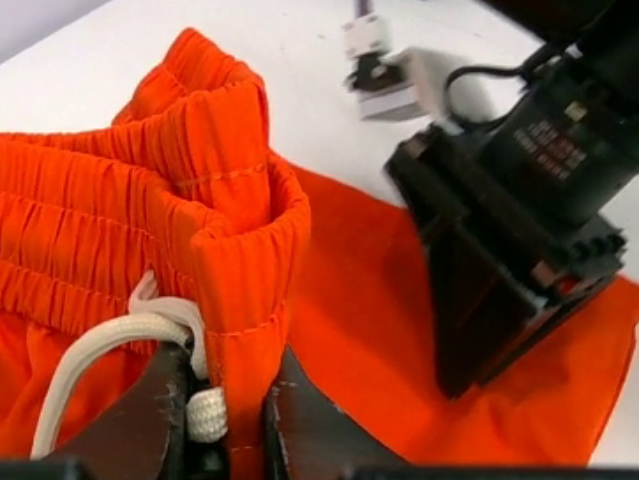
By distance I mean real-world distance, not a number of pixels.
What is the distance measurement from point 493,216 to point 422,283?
10.7 cm

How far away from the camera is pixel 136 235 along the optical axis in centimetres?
15.4

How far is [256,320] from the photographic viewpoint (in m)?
0.115

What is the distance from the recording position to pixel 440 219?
1.077 ft

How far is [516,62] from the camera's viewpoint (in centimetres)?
55.5

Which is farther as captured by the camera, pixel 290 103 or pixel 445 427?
pixel 290 103

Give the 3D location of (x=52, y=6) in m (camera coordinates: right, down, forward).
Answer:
(-0.261, -0.229, 0.649)

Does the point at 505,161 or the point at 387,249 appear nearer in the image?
the point at 505,161

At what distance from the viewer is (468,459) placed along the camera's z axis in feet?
1.117

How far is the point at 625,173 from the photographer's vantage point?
0.967ft

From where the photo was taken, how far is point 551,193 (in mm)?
299

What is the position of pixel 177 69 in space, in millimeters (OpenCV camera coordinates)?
(-36, -42, 169)

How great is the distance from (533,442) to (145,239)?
26.0cm

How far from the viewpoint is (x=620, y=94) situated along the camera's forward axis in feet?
0.913

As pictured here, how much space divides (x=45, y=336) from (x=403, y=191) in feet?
0.696

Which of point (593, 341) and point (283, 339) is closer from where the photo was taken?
point (283, 339)

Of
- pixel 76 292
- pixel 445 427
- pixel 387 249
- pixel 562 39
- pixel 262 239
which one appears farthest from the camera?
pixel 387 249

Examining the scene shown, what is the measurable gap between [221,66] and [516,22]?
166mm

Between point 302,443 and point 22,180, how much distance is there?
116 millimetres

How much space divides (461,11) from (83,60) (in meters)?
0.339

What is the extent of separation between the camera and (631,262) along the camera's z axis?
411mm

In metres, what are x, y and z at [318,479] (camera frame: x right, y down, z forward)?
(0.000, 0.025, 0.072)

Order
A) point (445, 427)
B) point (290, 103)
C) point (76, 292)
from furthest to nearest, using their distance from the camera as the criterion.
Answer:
1. point (290, 103)
2. point (445, 427)
3. point (76, 292)
